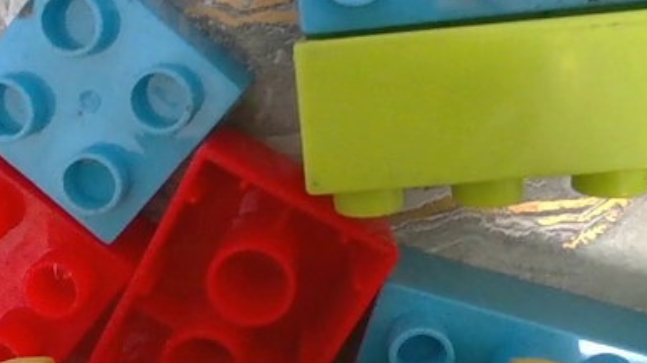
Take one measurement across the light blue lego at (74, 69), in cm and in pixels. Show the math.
Actual size ~ 3.1 cm
Endpoints: (14, 20), (182, 159)
Apparent size = sqrt((182 - 14)**2 + (159 - 20)**2) = 218 px
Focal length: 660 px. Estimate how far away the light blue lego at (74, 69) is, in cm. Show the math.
Distance from the camera = focal length * actual size / apparent size = 660 * 3.1 / 218 = 9.4 cm
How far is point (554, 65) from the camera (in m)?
0.077
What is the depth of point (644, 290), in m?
0.113
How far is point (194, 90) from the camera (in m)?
0.091
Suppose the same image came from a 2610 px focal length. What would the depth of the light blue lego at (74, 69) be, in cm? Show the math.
Distance from the camera = focal length * actual size / apparent size = 2610 * 3.1 / 218 = 37.1 cm
